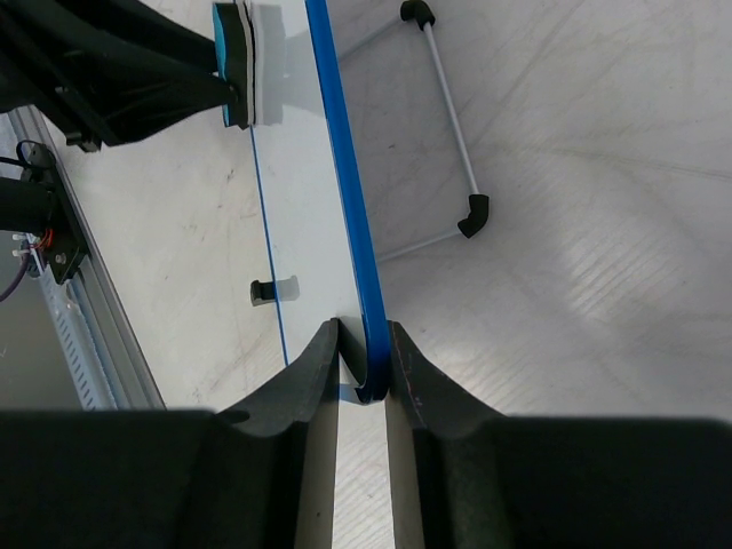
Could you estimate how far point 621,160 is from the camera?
22.2cm

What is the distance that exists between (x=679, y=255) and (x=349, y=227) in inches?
6.81

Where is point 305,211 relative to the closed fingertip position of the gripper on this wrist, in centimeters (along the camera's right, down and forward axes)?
(-2.3, -4.5, 2.9)

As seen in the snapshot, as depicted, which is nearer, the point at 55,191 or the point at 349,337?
the point at 349,337

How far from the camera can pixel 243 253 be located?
0.37 m

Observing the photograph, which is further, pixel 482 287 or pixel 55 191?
pixel 55 191

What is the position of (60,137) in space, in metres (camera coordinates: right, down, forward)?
(-0.392, -0.182, 0.563)

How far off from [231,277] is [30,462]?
355mm

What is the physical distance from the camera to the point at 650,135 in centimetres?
21.5

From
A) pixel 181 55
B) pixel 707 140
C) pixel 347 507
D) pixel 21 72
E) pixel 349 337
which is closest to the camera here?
pixel 349 337

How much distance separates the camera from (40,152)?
56.9cm

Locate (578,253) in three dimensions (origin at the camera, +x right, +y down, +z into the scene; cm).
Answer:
(11.0, -1.4, 23.1)

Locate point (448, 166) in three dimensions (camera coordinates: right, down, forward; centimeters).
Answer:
(5.0, -6.9, 27.1)

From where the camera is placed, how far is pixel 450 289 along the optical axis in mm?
269

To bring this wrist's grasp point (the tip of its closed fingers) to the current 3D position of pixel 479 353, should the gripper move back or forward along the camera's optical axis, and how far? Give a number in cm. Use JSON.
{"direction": "forward", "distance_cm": 10.8}

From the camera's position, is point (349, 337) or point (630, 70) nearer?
point (349, 337)

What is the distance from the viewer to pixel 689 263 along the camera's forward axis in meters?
0.20

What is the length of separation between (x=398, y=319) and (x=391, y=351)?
6.82 inches

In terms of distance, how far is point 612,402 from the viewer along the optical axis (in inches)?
8.66

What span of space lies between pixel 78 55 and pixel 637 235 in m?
0.30

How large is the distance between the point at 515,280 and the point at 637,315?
0.201 feet

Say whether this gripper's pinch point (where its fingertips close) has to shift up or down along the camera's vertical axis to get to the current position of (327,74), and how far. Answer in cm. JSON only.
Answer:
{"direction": "up", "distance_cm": 8.1}

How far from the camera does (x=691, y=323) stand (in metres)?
0.20

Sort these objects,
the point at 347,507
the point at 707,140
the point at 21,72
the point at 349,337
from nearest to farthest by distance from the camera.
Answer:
the point at 349,337, the point at 707,140, the point at 21,72, the point at 347,507

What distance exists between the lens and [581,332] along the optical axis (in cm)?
22.9

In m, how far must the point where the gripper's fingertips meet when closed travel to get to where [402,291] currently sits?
0.14

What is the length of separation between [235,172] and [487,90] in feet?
0.72
